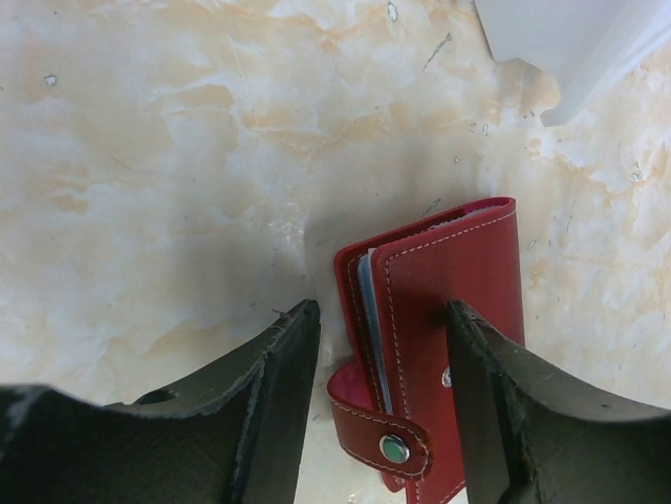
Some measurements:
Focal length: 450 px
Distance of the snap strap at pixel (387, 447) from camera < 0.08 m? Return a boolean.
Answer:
false
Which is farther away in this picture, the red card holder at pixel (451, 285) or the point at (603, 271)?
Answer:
My answer is the point at (603, 271).
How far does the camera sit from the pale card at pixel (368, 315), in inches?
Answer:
Roughly 5.5 in from the viewpoint.
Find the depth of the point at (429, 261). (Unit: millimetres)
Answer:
It's roughly 142 mm from the lens.
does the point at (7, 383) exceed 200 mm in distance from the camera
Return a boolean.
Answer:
false
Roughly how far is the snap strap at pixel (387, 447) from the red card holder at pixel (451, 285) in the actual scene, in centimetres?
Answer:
They're about 5.5 cm apart.
